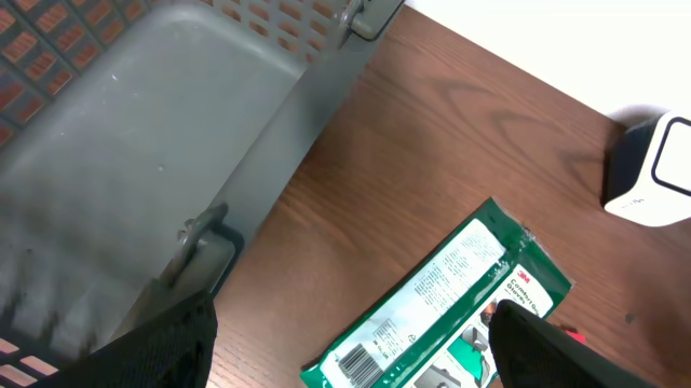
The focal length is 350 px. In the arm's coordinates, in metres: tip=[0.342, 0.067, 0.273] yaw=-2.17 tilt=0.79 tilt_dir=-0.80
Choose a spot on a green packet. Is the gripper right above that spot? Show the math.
Green packet: pixel (416, 343)
Going straight down, the gripper lands at: (292, 310)
Offset right in the image ≈ 0.127 m
Offset up in the image ≈ -0.031 m
Image right, in the arm's axes = (cos(yaw), sin(yaw)) = (cos(-2.17), sin(-2.17)) = (-0.564, -0.826)
Image up, in the arm's axes = (-sin(yaw), cos(yaw)) = (0.826, -0.564)
Move = offset right * image right + offset up * image up = 0.127 * (-0.564, -0.826) + (-0.031) * (0.826, -0.564) = (-0.097, -0.087) m
Target = tip + move = (0.342, 0.067) + (-0.097, -0.087) = (0.245, -0.020) m
Distance to move = sqrt((-0.097)^2 + (-0.087)^2) = 0.130 m
Lined up (within 0.02 m)? 0.130 >= 0.02, so no
